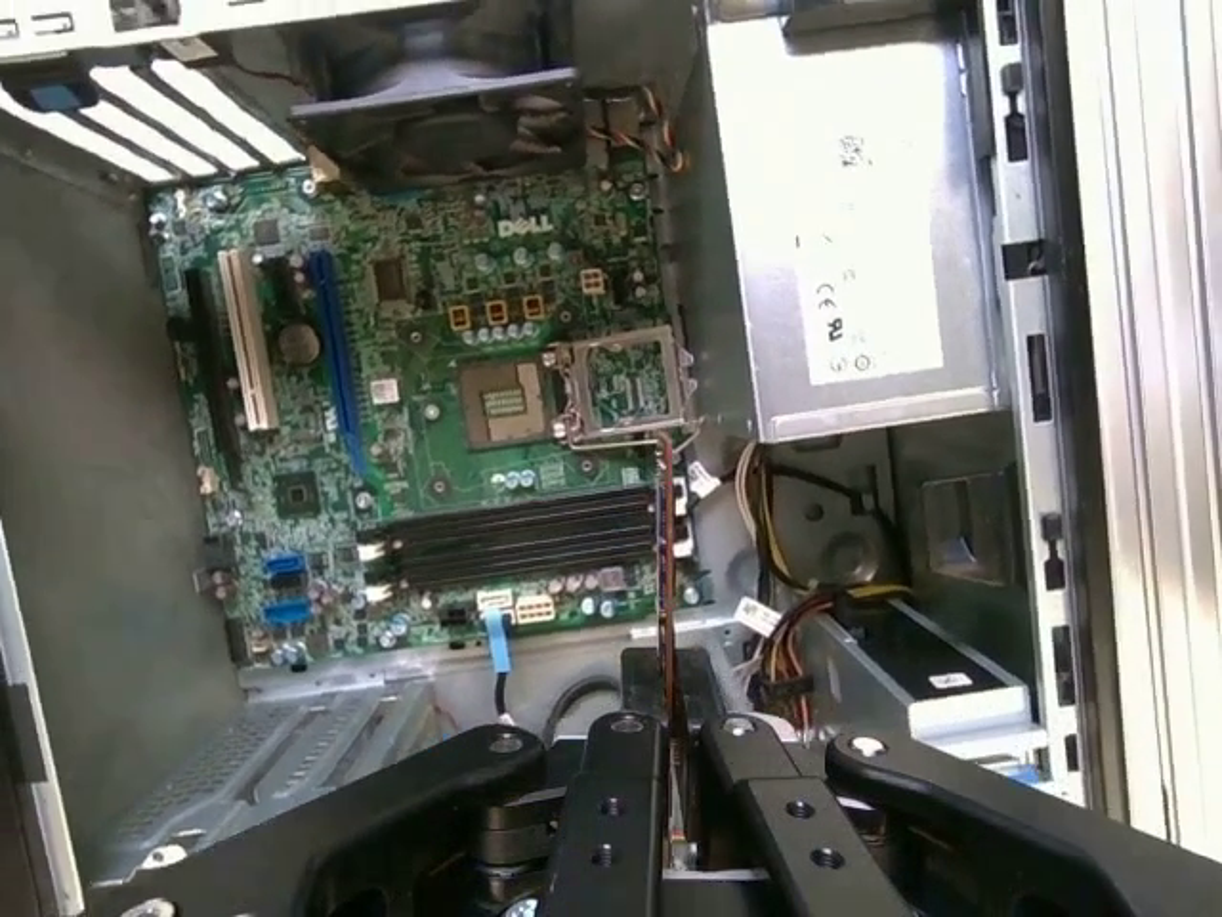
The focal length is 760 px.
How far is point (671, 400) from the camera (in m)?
0.356
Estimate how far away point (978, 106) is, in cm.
22.6
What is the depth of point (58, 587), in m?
0.275
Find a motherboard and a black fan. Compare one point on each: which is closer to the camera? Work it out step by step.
Motherboard: pixel (430, 377), depth ≈ 37.6 cm
Black fan: pixel (464, 94), depth ≈ 22.8 cm
Compare the depths: 22.8 < 37.6
Answer: black fan
